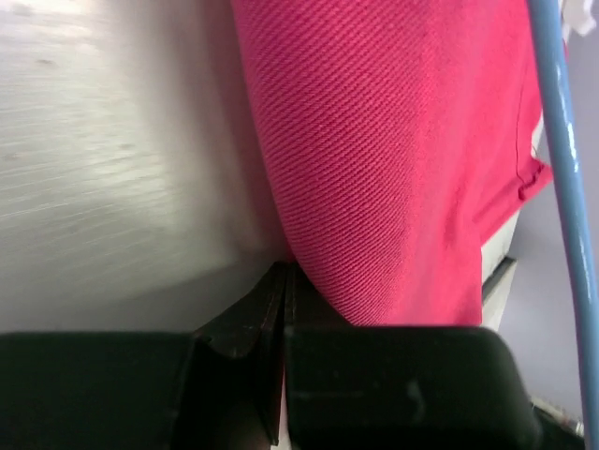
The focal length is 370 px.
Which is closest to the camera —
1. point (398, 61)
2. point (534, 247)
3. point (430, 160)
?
point (398, 61)

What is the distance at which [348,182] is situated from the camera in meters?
0.100

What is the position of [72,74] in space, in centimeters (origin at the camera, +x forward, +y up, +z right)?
(7.3, 3.2, -4.7)

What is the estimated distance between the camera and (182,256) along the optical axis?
10.7 centimetres

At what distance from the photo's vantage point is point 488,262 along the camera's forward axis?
477 mm

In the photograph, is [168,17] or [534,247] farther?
[534,247]

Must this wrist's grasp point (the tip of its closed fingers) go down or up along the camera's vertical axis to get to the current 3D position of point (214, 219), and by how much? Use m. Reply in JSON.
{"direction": "up", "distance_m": 0.019}

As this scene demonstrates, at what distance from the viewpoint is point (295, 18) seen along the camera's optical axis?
0.262 feet

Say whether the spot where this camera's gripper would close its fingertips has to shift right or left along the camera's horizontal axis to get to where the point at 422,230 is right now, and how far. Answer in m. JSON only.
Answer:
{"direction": "right", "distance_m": 0.056}

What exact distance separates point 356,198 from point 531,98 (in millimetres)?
228

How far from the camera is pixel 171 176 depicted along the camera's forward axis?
97mm

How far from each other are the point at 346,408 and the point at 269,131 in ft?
0.254

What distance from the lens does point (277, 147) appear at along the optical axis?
96 mm

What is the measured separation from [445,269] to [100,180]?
0.199 metres

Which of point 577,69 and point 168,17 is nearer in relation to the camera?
point 168,17

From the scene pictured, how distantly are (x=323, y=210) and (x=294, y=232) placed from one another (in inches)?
0.49

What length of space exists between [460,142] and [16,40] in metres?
0.165

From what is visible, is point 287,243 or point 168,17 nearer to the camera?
point 168,17

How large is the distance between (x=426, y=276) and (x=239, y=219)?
0.119 meters

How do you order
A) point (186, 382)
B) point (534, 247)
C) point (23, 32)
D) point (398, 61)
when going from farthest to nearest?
point (534, 247) → point (398, 61) → point (23, 32) → point (186, 382)

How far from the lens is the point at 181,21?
0.087 m

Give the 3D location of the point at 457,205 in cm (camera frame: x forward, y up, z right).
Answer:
(21.2, 1.4, 9.0)

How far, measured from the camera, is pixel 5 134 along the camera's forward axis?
0.068 meters

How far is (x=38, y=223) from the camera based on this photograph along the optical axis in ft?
0.252

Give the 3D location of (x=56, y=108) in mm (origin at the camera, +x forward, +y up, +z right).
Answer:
(73, 25, -50)

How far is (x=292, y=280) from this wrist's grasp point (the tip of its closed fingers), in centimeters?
3.1

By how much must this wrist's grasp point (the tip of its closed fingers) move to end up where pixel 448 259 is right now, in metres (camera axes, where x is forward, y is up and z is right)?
(0.076, -0.002, 0.096)
